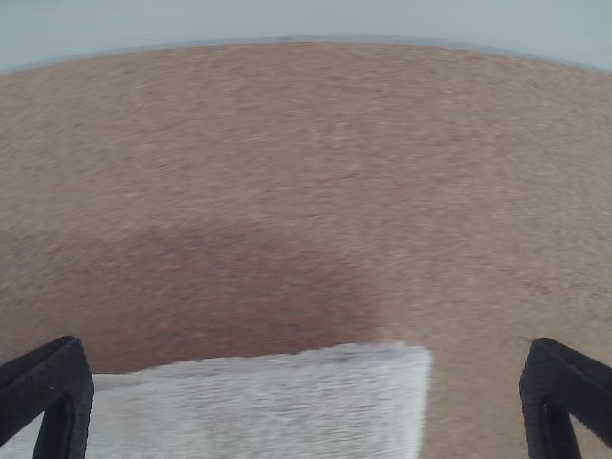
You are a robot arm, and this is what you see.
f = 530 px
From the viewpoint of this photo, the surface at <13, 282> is 21.2 centimeters away.
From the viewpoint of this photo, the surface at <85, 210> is 22.3 centimeters away.
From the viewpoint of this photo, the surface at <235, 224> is 21.9 centimeters away.
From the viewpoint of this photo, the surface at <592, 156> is 22.9 centimeters away.
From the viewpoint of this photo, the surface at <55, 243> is 22.0 centimeters away.
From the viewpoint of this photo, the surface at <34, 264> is 21.9 centimeters away.
